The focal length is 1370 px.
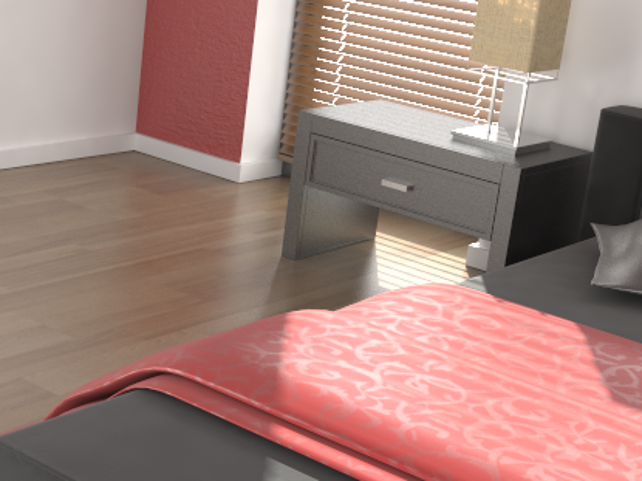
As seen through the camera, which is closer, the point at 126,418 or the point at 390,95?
the point at 126,418

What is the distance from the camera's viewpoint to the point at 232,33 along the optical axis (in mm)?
4590

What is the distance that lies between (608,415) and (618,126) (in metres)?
1.55

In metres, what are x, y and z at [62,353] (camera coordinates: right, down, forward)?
(-0.57, 0.25, 3.00)

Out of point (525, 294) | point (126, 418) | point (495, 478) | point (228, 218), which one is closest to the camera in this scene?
point (495, 478)

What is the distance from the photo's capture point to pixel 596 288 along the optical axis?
289 centimetres

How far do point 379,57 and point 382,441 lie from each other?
8.87 feet

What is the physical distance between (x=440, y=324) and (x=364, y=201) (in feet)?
4.15

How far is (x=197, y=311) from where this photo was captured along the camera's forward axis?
11.0 feet

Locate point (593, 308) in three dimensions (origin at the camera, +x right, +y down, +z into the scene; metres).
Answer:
(0.54, 0.14, 2.76)

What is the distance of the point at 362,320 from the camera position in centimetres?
238

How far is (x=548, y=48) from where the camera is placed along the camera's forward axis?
356 cm

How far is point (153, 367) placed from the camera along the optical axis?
212 cm

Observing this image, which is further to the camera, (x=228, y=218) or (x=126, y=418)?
(x=228, y=218)

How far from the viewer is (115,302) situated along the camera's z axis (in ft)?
11.0

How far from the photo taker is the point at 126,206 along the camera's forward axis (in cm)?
420

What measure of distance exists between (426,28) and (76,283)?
153 cm

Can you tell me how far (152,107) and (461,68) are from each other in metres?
1.19

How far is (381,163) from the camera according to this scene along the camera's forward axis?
366 cm

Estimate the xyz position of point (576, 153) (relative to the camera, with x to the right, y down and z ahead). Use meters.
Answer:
(0.67, -0.23, 3.66)

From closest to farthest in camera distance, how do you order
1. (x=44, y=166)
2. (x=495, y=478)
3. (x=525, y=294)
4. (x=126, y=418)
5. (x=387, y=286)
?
(x=495, y=478)
(x=126, y=418)
(x=525, y=294)
(x=387, y=286)
(x=44, y=166)

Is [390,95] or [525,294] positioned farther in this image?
[390,95]

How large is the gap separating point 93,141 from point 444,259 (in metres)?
1.39
